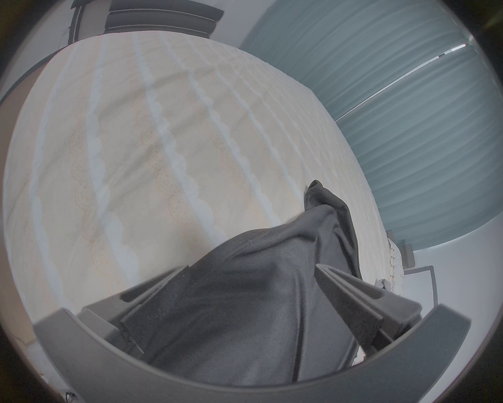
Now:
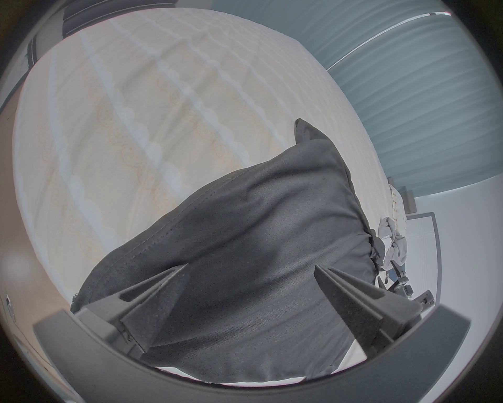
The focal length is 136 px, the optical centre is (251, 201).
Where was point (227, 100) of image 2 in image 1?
[206, 145]
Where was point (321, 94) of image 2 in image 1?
[325, 145]
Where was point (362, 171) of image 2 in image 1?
[360, 230]
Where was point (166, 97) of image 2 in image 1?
[138, 133]
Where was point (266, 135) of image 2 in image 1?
[244, 193]
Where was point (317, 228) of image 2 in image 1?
[290, 310]
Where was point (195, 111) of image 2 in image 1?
[163, 155]
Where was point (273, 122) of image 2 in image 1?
[258, 176]
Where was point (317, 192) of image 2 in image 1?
[298, 266]
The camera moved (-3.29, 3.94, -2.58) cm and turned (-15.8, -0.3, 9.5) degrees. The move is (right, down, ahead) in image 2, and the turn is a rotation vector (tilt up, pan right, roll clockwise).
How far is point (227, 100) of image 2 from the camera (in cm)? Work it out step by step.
In image 1: (206, 145)
Lens distortion: too large to triangulate
Depth by eye ≈ 15.1 cm
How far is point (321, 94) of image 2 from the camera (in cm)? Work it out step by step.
In image 1: (325, 145)
Lens distortion: too large to triangulate
Depth by eye ≈ 35.9 cm
